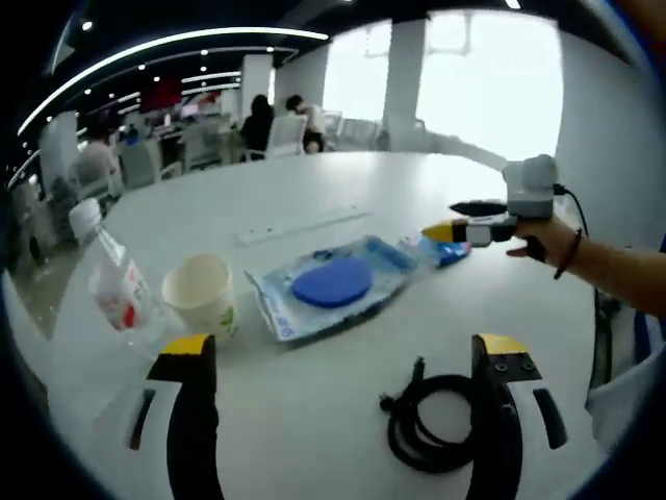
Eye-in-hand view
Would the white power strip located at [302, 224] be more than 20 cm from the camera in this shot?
Yes
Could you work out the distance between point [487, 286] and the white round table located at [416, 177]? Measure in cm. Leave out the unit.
58.8
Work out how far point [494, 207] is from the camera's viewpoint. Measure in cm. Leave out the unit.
25.4
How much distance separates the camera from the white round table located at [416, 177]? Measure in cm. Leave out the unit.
78.5
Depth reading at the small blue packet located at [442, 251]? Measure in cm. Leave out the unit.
34.0
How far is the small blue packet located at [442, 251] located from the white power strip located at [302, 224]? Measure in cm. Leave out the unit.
25.8
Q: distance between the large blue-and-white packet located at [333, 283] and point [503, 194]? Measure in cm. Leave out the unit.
99.2
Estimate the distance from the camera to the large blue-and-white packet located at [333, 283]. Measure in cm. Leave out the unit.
27.1
